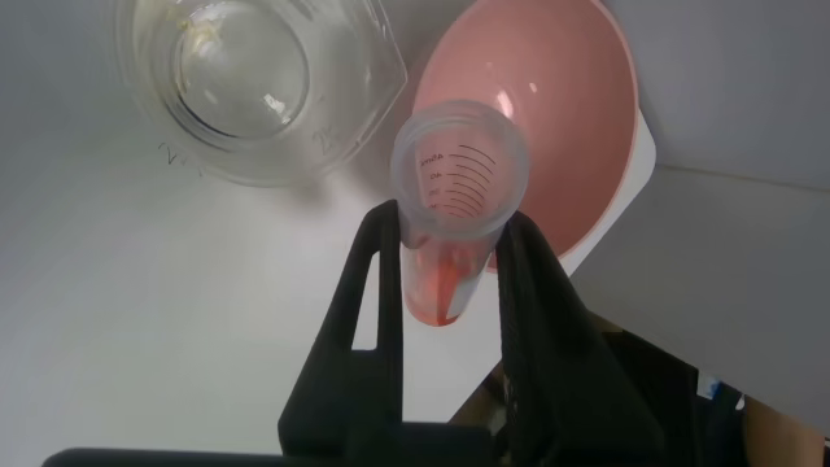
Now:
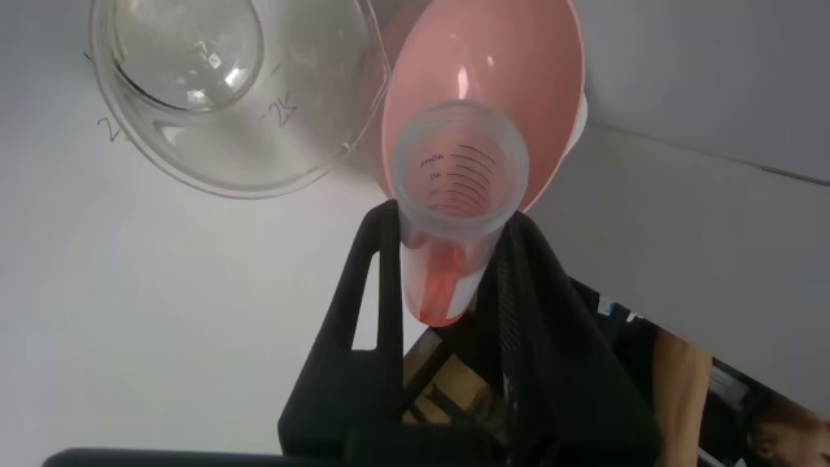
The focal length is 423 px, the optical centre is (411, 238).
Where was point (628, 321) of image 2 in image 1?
[737, 408]
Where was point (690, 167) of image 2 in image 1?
[786, 202]
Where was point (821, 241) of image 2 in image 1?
out of view
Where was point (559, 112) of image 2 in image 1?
[611, 135]
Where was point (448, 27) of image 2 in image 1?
[486, 58]
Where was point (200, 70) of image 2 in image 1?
[250, 101]
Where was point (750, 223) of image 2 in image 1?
out of view
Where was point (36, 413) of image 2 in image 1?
[83, 425]
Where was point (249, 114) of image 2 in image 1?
[294, 141]
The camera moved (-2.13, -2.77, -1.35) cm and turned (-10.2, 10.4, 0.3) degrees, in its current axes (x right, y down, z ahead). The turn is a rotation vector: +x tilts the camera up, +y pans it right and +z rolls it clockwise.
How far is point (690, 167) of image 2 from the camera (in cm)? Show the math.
Same point in image 1: (786, 202)
Lens distortion: small
Corrected for the turn = (786, 202) rotated by (10.2, -10.4, -0.3) degrees = (675, 132)
Shift in y = 132 - 167 = -35 px
Pixels from centre = 132 - 238 = -106 px
Depth = (focal length * move down - pixels from centre * move ahead) / shift = (423 * (-2.77) - (-106) * (-1.35)) / (-35) = (-1171.71 - 143.1) / (-35) = -1314.81 / (-35) = 37.6 cm
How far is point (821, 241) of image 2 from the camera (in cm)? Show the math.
Same point in image 1: out of view, so can't triangulate
Depth by eye: about 33.1 cm
